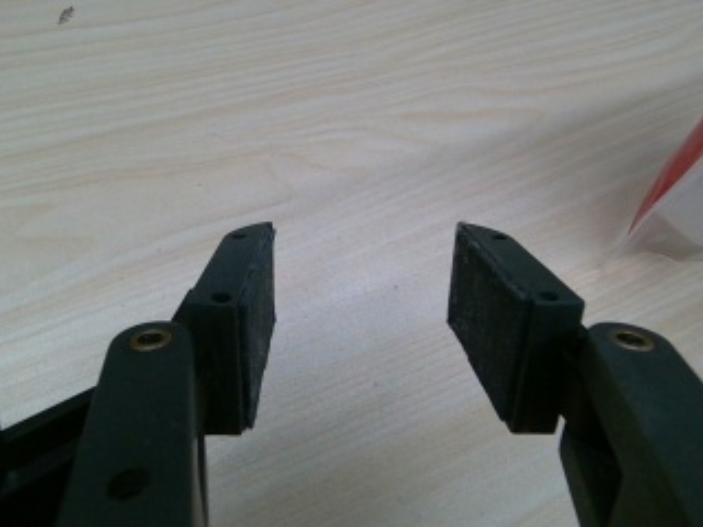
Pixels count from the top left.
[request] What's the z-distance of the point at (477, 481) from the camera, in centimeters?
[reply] Approximately 13.3 centimeters.
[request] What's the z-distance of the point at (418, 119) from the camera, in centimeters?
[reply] Approximately 21.2 centimeters.
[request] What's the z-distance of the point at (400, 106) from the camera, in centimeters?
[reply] Approximately 21.6 centimeters.
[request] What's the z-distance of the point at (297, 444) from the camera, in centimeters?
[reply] Approximately 13.3 centimeters.
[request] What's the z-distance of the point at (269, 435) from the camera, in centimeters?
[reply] Approximately 13.3 centimeters.
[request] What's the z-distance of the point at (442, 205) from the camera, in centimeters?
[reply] Approximately 18.7 centimeters.
